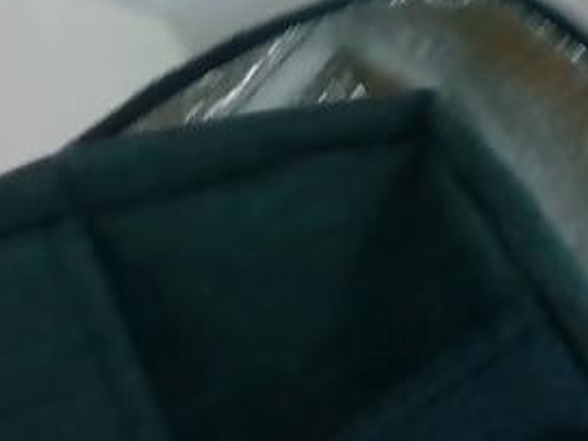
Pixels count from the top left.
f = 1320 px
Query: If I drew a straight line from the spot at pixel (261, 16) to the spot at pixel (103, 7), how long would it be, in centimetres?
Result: 22.3
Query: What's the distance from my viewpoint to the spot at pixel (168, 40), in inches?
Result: 31.2
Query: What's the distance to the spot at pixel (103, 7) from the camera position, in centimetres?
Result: 70.4
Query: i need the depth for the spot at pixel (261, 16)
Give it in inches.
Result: 35.8
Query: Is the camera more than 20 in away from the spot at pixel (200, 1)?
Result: yep
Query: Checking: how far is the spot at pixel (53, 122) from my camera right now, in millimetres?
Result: 555
